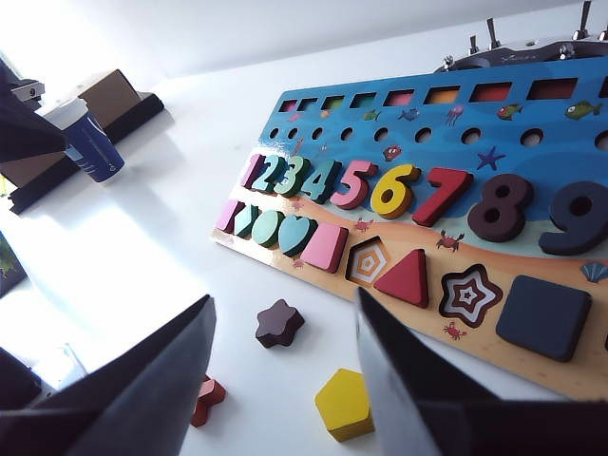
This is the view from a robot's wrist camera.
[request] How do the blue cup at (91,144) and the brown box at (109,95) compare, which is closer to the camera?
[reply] blue cup
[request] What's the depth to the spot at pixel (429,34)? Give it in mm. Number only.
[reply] 617
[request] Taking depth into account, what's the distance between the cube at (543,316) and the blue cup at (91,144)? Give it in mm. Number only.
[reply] 745
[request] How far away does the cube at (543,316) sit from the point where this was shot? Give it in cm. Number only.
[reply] 21.9
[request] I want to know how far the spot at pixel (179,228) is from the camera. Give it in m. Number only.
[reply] 0.523
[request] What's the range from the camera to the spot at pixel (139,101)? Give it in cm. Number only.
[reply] 101.5
